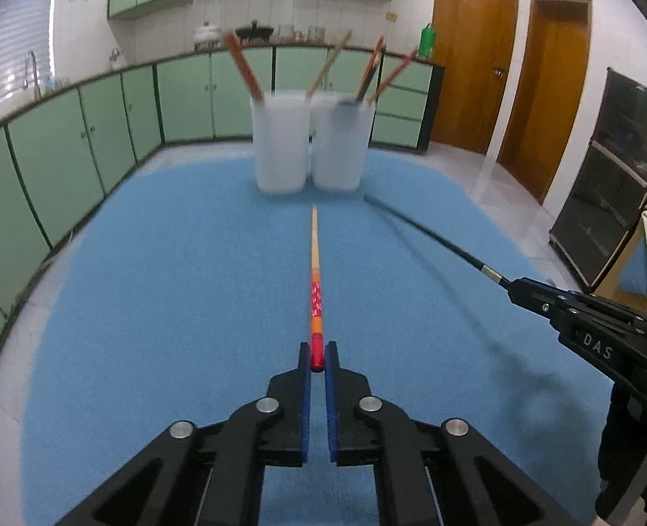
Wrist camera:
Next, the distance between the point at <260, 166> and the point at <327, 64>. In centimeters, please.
Looks like 15 cm.
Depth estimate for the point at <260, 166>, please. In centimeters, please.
That's 33 cm.
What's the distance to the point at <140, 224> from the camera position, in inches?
12 in from the camera.
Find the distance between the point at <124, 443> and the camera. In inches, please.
It's about 5 in away.
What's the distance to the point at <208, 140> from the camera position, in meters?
1.94 m from the camera.
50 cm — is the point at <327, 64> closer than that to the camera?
Yes.
